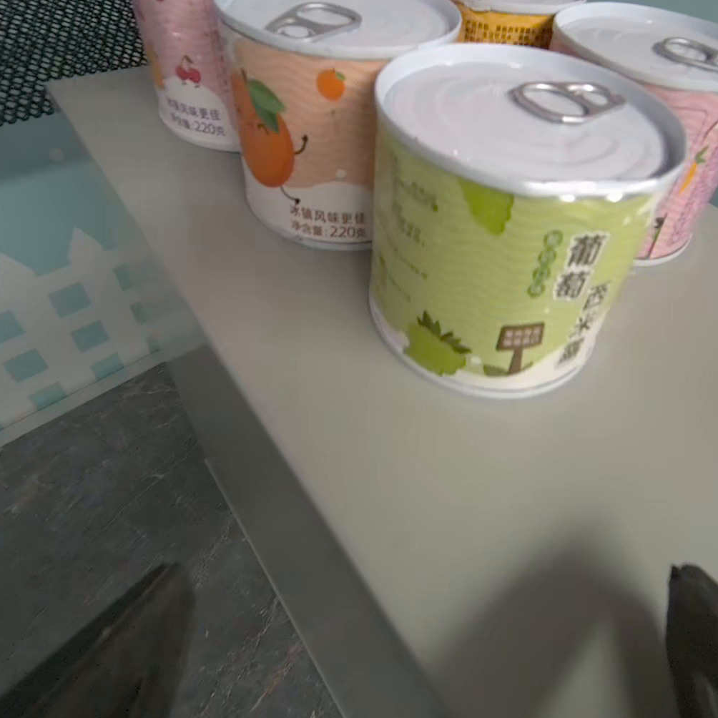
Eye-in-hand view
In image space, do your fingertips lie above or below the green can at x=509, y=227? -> The fingertips appear below the green can at x=509, y=227 in the image.
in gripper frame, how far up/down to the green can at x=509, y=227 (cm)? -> It's 6.0cm up.
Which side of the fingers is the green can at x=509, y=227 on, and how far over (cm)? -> It's 1.8cm right.
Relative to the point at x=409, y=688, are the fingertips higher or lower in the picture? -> In the picture, the fingertips appear higher than the point at x=409, y=688.
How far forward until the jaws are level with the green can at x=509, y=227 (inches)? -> Close to 1.3in.
